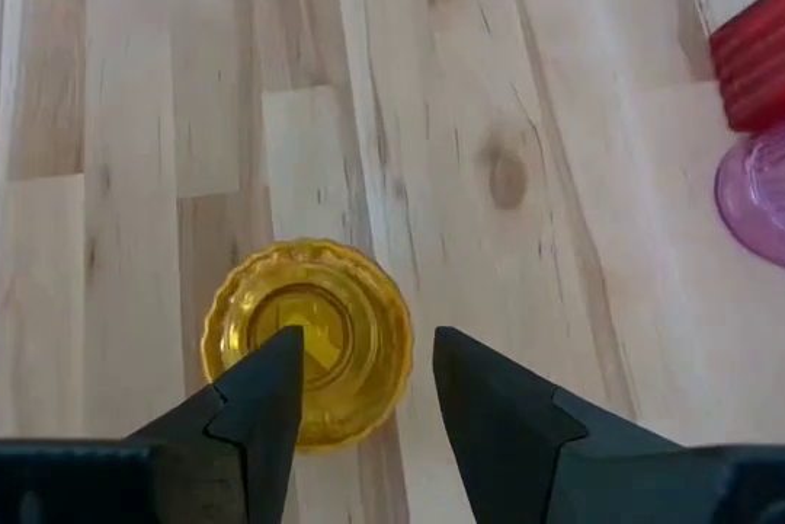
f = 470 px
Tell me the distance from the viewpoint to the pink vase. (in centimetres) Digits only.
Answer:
19.3
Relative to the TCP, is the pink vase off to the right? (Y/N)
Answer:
Y
